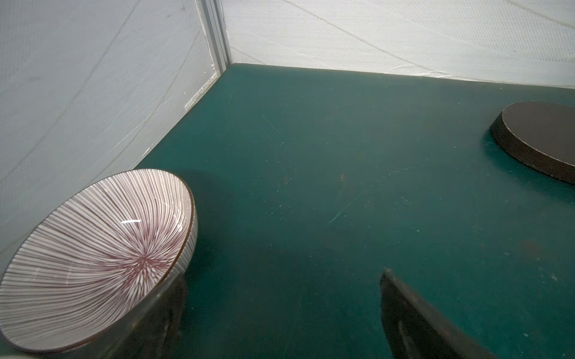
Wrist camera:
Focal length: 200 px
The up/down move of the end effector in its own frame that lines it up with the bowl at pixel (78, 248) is 3.4 centimeters down.
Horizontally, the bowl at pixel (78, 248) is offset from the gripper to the left.
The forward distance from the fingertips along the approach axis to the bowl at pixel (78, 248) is 5.5 centimeters.
